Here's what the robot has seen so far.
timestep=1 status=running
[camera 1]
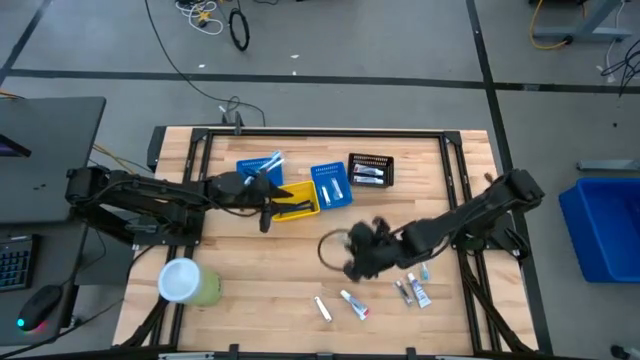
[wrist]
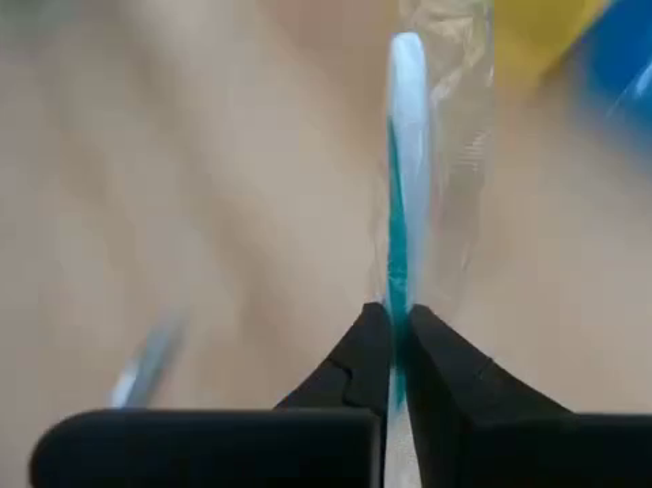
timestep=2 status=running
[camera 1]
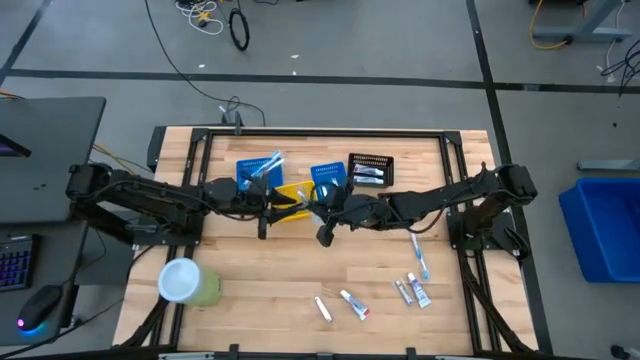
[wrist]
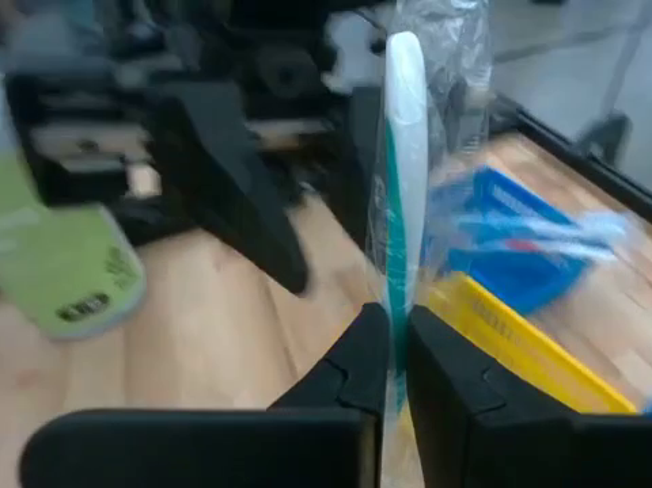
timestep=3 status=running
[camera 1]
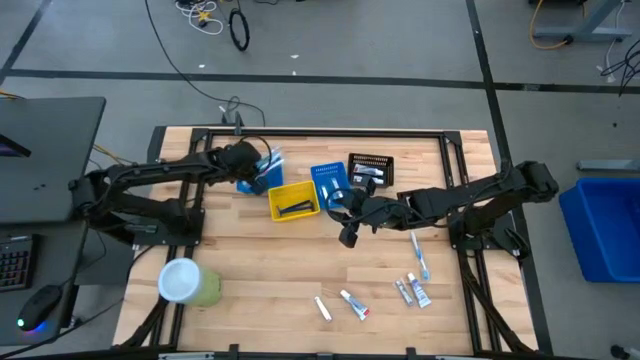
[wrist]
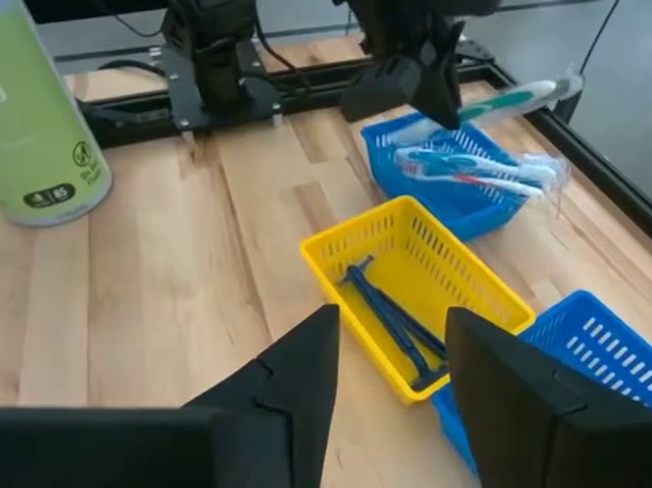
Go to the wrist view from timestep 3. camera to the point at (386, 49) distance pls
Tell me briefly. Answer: That's 0.321m.
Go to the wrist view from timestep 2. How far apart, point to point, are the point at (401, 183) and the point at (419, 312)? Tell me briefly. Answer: My estimate is 0.029m.
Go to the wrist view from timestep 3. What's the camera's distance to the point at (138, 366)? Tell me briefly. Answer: Looks like 0.345m.
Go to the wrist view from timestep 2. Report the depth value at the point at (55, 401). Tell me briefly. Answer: About 0.373m.
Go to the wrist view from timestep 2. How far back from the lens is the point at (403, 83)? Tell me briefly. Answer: About 0.092m.
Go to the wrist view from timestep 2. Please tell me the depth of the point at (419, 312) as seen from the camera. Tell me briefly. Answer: That's 0.098m.
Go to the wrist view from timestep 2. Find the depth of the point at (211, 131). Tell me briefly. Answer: Close to 0.152m.
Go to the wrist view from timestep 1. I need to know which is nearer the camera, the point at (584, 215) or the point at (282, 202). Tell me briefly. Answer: Should be the point at (584, 215).
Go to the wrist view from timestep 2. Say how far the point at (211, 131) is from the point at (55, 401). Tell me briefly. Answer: My estimate is 0.331m.
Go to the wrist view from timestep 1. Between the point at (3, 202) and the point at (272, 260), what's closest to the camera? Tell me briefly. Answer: The closer one is the point at (272, 260).
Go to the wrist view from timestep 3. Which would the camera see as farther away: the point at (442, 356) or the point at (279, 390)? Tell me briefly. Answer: The point at (442, 356), I'd say.
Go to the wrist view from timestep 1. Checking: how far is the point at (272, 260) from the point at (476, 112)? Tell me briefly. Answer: ~0.148m
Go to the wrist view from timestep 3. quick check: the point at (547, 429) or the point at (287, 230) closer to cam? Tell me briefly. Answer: The point at (547, 429) sits closer.
